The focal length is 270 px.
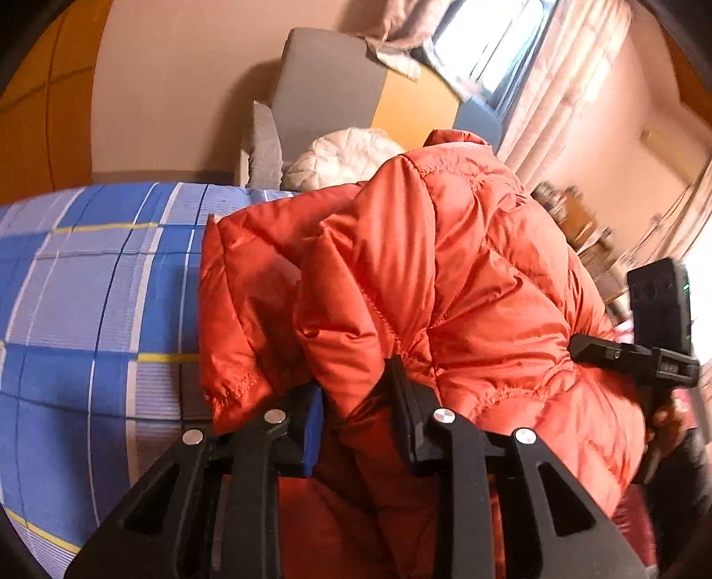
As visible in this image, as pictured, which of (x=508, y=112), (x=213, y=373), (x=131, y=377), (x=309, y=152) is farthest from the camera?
(x=508, y=112)

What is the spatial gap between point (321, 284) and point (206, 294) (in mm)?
55

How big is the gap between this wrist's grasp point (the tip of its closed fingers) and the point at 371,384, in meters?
0.036

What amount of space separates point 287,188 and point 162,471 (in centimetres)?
69.2

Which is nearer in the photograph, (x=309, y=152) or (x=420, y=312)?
(x=420, y=312)

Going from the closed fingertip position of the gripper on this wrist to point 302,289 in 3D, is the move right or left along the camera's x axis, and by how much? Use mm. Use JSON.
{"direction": "left", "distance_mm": 19}

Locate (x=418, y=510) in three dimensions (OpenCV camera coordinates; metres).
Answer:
(0.022, 0.073, 0.072)

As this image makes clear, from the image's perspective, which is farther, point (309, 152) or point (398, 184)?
point (309, 152)

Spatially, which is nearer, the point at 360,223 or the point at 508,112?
the point at 360,223

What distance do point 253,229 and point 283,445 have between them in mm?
100

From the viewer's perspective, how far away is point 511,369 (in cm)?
10.4

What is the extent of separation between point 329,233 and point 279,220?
4.5cm

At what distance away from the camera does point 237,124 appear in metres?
0.983

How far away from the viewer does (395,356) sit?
10.7 cm

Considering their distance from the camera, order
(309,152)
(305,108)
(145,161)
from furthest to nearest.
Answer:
(145,161) > (305,108) > (309,152)

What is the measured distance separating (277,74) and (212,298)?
0.957 metres

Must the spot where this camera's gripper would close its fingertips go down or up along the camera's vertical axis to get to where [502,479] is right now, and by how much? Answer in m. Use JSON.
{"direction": "down", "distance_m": 0.017}

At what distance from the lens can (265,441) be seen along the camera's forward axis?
64 mm

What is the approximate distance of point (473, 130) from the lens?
103.9 centimetres

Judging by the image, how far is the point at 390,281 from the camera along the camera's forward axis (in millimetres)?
105

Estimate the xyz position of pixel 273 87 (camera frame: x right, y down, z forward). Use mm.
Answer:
(-273, -704, 683)

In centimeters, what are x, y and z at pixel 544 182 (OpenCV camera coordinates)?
(154.8, -95.7, 170.5)

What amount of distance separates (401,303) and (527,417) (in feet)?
0.237

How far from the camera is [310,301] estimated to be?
0.097 metres

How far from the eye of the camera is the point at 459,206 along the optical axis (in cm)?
12.4

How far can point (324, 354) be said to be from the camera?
0.093 meters

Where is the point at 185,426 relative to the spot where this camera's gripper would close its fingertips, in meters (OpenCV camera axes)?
(-0.110, 0.047, 0.009)
